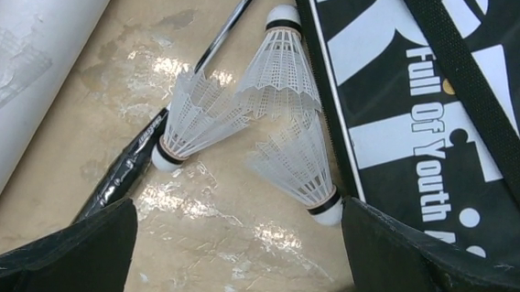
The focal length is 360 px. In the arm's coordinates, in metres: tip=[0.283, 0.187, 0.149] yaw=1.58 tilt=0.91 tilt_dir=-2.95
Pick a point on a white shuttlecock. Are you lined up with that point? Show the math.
White shuttlecock: at (7, 64)
Where the gripper would land, going straight down: (274, 189)
Offset right in the picture ≈ -0.192 m
Offset up in the picture ≈ 0.091 m
Picture right, in the arm's axes = (cos(yaw), sin(yaw)) = (cos(1.58), sin(1.58)) = (-0.009, 1.000)
Picture up, in the arm's axes = (-sin(yaw), cos(yaw)) = (-1.000, -0.009)
Move = offset right × picture right + offset up × picture up = -0.192 × (-0.009, 1.000) + 0.091 × (-1.000, -0.009) = (-0.089, -0.193) m
Target = tip + move = (0.283, 0.187) + (-0.089, -0.193) = (0.194, -0.006) m
Distance to move = √((-0.089)² + (-0.193)²) = 0.213 m
Lined up (within 0.02 m)? 0.213 ≥ 0.02, so no
